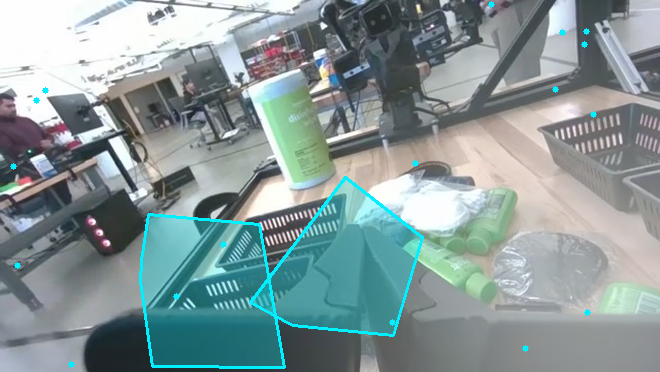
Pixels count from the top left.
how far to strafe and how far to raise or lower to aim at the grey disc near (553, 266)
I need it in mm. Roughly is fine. The in-plane displacement between the gripper axis and the grey disc near (553, 266) amounts to 182 mm right and 105 mm down.
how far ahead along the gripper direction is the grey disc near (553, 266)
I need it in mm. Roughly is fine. The gripper's remaining advance to be level with the grey disc near (553, 266) is 152 mm.
